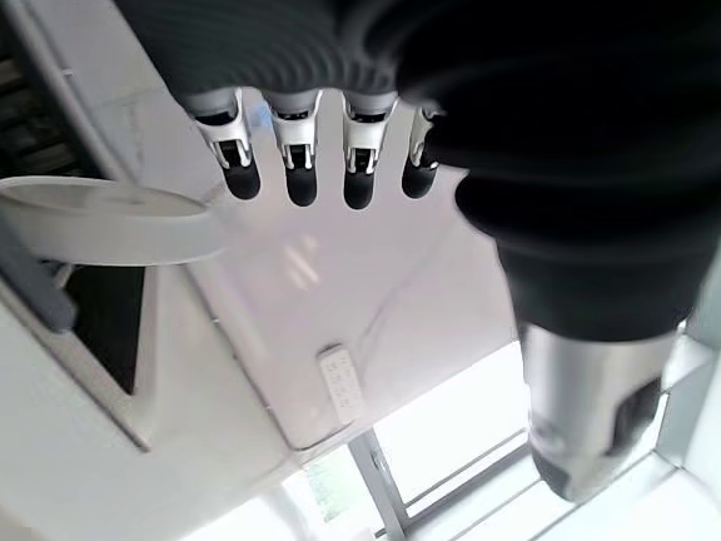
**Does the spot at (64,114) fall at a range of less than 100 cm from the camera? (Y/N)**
Y

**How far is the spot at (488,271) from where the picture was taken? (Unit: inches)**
around 36.9 in

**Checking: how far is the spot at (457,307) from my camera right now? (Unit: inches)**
around 36.9 in

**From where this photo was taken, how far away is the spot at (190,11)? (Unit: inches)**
around 2.8 in

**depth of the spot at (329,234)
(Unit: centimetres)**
around 74.7 cm

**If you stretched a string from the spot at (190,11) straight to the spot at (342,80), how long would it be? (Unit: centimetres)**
around 3.0 cm

